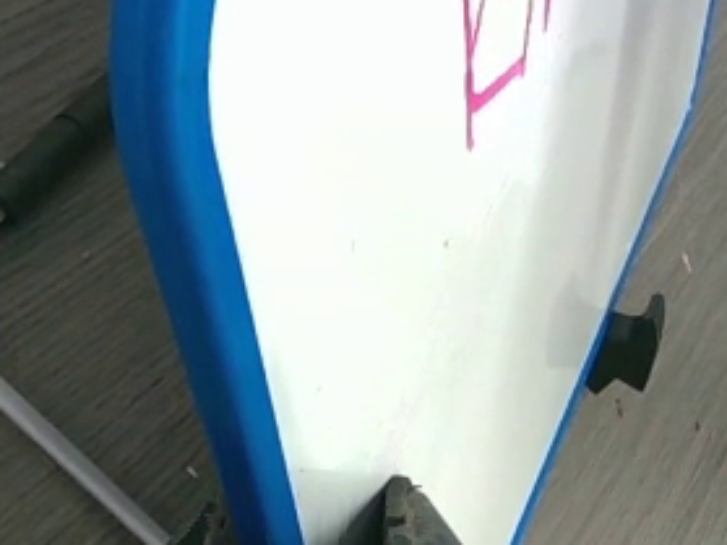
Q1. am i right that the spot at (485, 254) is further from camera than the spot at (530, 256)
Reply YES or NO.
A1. NO

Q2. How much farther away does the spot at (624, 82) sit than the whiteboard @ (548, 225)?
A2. 38 millimetres

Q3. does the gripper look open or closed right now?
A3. can't tell, too little of it shows

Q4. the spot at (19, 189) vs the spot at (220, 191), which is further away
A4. the spot at (19, 189)

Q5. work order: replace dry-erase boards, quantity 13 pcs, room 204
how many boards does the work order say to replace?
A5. 13 pcs

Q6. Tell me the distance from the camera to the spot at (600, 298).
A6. 300 millimetres

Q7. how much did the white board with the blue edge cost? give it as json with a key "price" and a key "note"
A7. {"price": null, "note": "can't tell the price from a photo"}

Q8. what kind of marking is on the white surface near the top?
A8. pink marker lines

